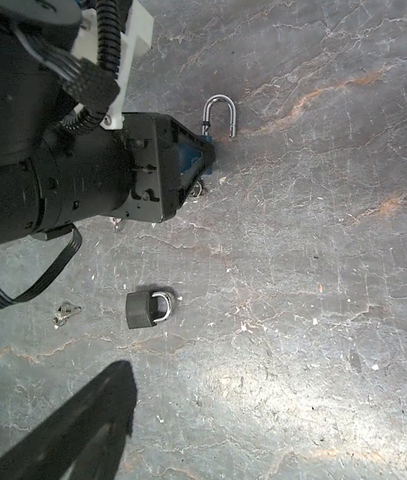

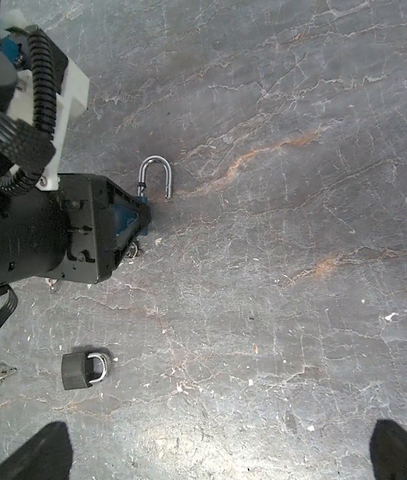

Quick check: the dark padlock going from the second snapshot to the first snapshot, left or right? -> right
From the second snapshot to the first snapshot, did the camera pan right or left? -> left
